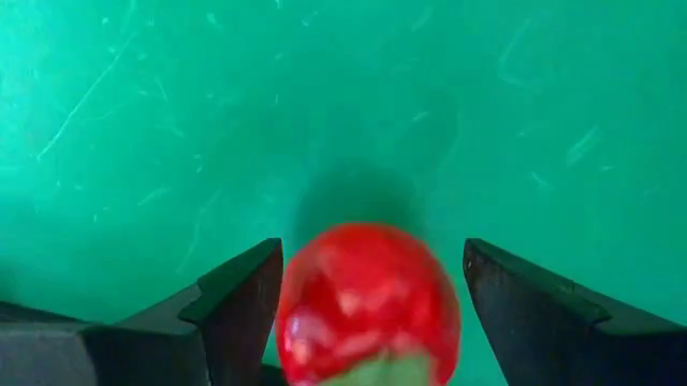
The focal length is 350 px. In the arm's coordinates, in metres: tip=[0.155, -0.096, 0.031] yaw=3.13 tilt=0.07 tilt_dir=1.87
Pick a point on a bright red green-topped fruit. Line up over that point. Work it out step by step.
Bright red green-topped fruit: at (365, 306)
Spot straight below the gripper: (371, 222)
Gap right in the picture ≈ -0.004 m
Gap up in the picture ≈ -0.016 m
Picture right, in the arm's axes = (cos(yaw), sin(yaw)) = (cos(3.13), sin(3.13)) = (-1.000, 0.012)
Picture up, in the arm's axes = (-sin(yaw), cos(yaw)) = (-0.012, -1.000)
Move = gap right × picture right + gap up × picture up = -0.004 × (-1.000, 0.012) + (-0.016) × (-0.012, -1.000) = (0.004, 0.016) m
Goal = tip + move = (0.155, -0.096) + (0.004, 0.016) = (0.159, -0.080) m
Length of the move = √(0.004² + 0.016²) = 0.016 m
Lined up before the move (within 0.02 m)? 0.016 < 0.02, so yes
